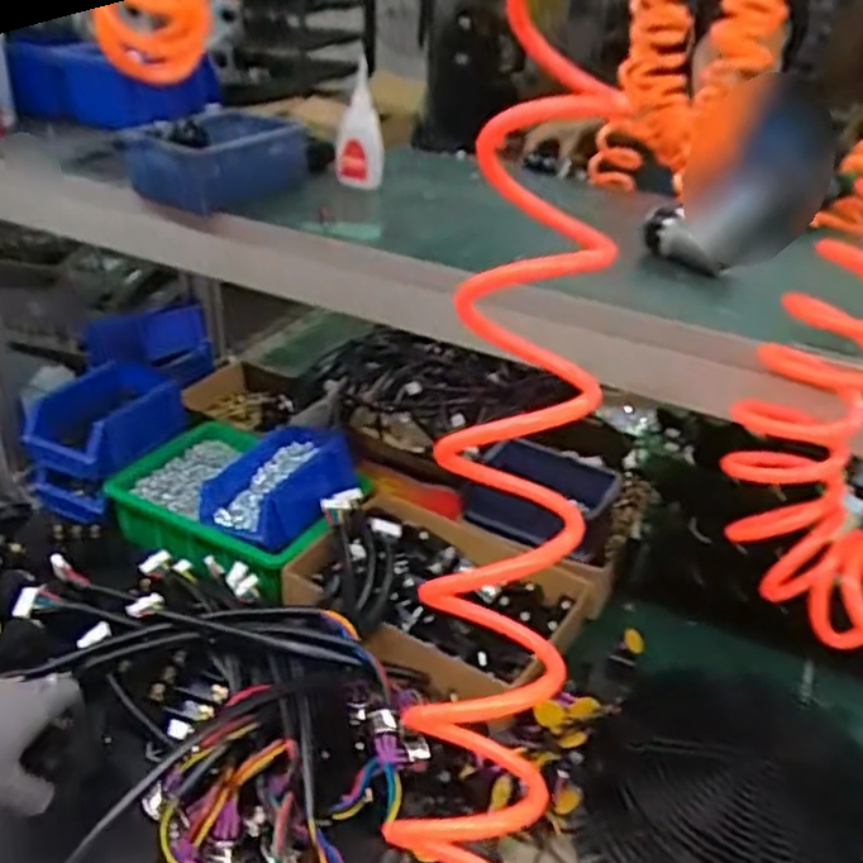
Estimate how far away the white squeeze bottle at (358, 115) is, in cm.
72.7
